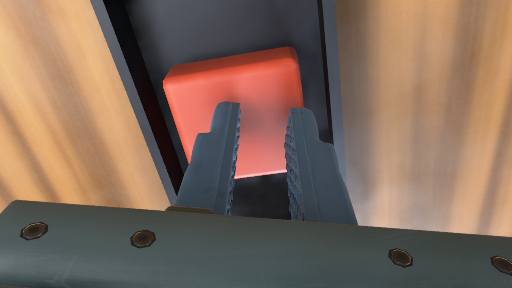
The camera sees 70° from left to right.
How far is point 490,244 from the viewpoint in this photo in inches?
3.02

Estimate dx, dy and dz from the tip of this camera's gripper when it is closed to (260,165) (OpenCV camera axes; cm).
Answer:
(-0.1, 2.0, 1.9)

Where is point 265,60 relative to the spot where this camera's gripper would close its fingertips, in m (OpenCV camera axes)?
(0.001, -0.027, -0.006)

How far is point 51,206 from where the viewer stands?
0.076 m

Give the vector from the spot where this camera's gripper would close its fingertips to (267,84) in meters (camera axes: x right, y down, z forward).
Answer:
(0.002, -0.017, -0.004)

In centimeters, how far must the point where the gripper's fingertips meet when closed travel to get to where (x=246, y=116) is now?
1.0

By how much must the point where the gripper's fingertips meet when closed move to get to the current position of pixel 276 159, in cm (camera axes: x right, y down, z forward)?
(0.7, 1.7, 1.7)

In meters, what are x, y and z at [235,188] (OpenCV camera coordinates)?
(-0.012, 0.027, 0.219)

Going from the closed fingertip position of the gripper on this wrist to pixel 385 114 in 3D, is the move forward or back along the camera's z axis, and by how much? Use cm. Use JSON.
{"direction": "forward", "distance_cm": 4.3}

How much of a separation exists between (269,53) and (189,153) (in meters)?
0.062

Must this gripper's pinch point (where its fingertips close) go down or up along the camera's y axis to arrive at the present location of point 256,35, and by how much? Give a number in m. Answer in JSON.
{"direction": "up", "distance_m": 0.042}

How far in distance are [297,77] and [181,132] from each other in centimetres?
6.1

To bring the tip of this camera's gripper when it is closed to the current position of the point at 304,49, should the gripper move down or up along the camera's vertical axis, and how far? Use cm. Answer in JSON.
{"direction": "up", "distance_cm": 3.6}

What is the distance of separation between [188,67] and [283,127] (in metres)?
0.052

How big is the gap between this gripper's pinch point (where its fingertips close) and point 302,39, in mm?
45

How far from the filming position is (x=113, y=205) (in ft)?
0.815

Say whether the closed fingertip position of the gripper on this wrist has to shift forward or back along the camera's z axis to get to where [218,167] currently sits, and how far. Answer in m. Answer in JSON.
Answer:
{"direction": "back", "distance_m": 0.050}

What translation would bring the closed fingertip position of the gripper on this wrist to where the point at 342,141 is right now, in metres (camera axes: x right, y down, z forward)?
(0.039, 0.008, 0.012)

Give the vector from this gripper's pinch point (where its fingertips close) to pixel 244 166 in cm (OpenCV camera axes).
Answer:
(-0.9, 2.0, 1.9)

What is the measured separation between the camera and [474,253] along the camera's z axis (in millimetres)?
74
